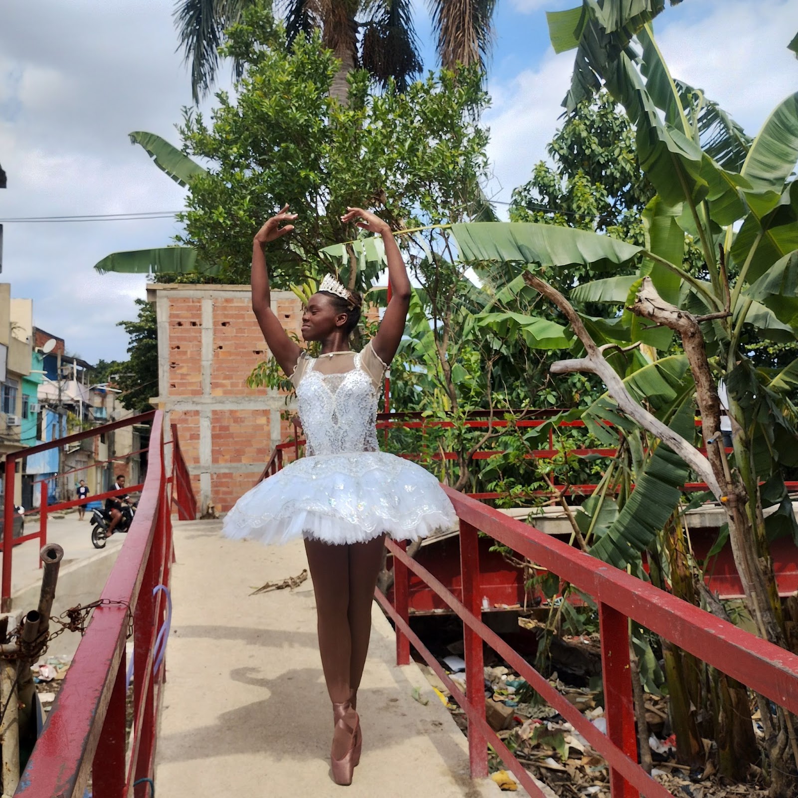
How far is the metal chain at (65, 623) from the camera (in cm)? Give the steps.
Edge pixels: (0, 658), (101, 598)
True span ≈ 32.8 cm
Apparent span = √((101 − 0)² + (658 − 598)²) = 117 px
Focal length ≈ 740 px
Depth = focal length × true span / apparent span = 740 × 32.8 / 117 = 207.5 cm
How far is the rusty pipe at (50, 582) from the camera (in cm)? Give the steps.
Edge pixels: (50, 543), (46, 632)
True span ≈ 26.1 cm
Apparent span = √((50 − 46)² + (632 − 543)²) = 89 px
Depth = focal length × true span / apparent span = 740 × 26.1 / 89 = 217.0 cm
